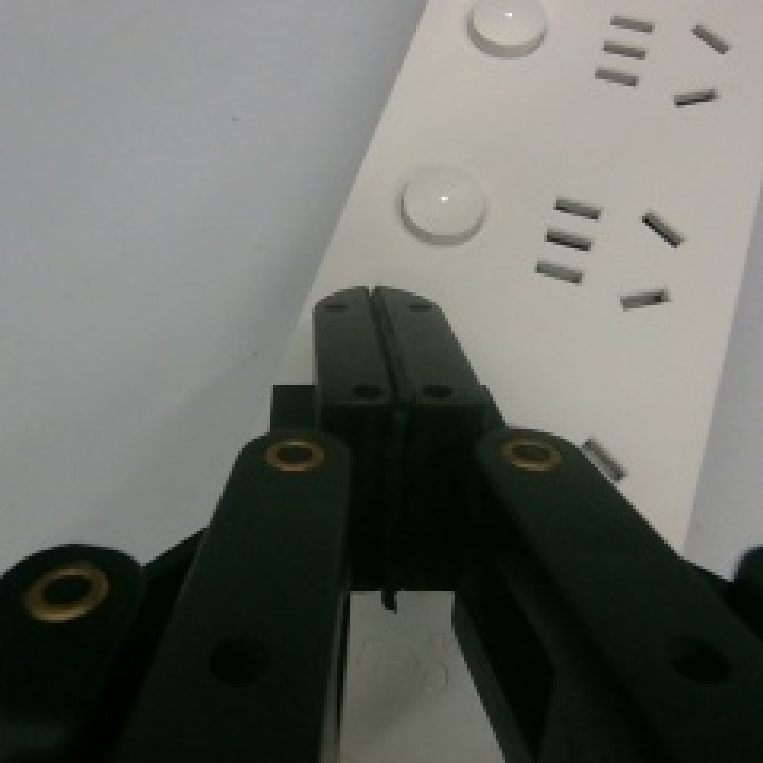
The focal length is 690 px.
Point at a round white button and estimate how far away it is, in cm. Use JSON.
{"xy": [440, 198], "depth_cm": 12.5}
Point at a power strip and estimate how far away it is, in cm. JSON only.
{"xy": [551, 205], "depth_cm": 12.4}
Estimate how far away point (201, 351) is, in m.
0.15
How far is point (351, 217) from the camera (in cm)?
12.8
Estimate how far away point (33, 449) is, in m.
0.15
